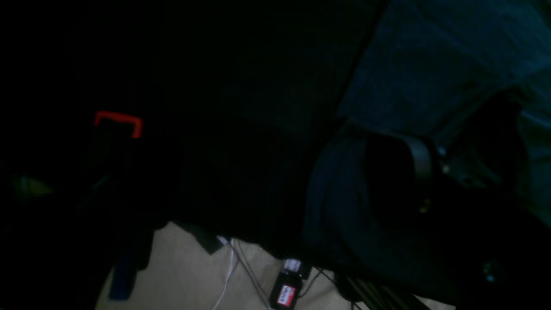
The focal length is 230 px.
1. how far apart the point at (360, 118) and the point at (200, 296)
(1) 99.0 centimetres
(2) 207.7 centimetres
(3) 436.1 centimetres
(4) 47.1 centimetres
1
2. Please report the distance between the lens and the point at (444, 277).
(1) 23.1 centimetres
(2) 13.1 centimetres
1
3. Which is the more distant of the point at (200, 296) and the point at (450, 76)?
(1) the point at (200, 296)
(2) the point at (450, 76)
1
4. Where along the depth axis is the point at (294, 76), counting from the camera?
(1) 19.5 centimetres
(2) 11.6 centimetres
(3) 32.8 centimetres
1
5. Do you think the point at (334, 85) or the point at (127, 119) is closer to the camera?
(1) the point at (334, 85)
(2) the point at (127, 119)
2
